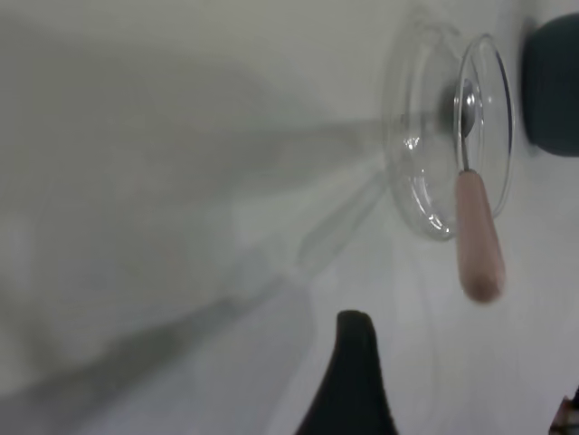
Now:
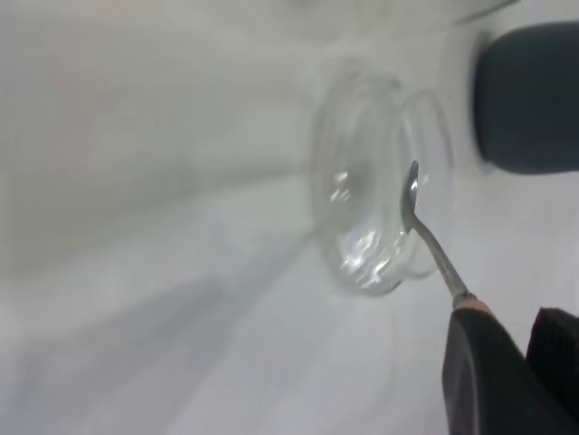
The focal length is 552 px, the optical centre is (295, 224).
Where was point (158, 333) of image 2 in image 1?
[255, 214]
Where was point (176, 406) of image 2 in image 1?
[266, 291]
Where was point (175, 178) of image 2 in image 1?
[277, 66]
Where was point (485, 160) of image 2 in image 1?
[531, 143]
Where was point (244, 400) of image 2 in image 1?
[321, 306]
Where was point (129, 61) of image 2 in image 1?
out of view
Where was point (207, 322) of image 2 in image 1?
[295, 217]
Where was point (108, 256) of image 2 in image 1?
[220, 122]
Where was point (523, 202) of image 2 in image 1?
[562, 195]
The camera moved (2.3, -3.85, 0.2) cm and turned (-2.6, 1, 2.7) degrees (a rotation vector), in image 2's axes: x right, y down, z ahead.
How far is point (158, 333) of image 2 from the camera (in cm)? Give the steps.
In image 1: (255, 214)
Lens distortion: small
Without the rotation = (255, 214) rotated by (2.6, -1, -2.7) degrees = (244, 191)
Shift in y = 191 - 333 = -142 px
Pixels from centre = 191 - 224 = -33 px
Depth = (focal length * move down - pixels from centre * move ahead) / shift = (552 * (-3.85) - (-33) * 0.2) / (-142) = (-2125.2 - (-6.6)) / (-142) = -2118.6 / (-142) = 14.9 cm
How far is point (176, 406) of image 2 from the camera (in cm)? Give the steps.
In image 1: (266, 291)
Lens distortion: small
Without the rotation = (266, 291) rotated by (2.6, -1, -2.7) degrees = (259, 267)
Shift in y = 267 - 406 = -139 px
Pixels from centre = 267 - 224 = 43 px
Depth = (focal length * move down - pixels from centre * move ahead) / shift = (552 * (-3.85) - 43 * 0.2) / (-139) = (-2125.2 - 8.6) / (-139) = -2133.8 / (-139) = 15.4 cm
